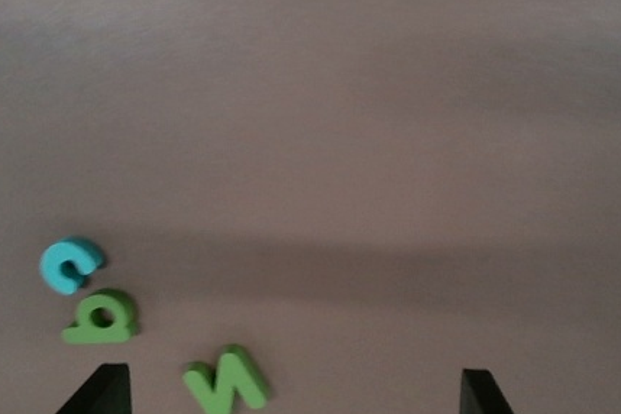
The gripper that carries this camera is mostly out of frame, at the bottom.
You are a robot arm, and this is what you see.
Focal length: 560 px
the green zigzag letter at x=238, y=375 approach depth from fingertips - 93 mm
the green zigzag letter at x=238, y=375 L-R distance from jaws - left by 33 mm
